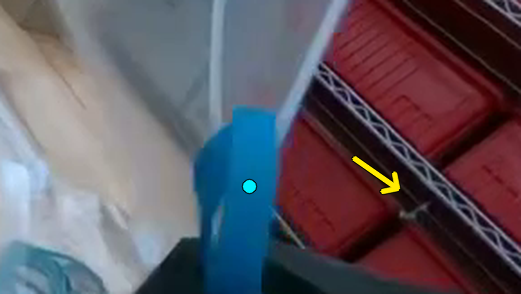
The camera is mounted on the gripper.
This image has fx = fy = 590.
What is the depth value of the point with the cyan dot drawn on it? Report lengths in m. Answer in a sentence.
It's roughly 0.09 m from the lens.
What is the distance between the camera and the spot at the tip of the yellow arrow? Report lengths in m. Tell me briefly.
Close to 1.40 m.
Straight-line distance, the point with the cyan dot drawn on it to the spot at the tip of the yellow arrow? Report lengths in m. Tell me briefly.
Looks like 1.36 m.
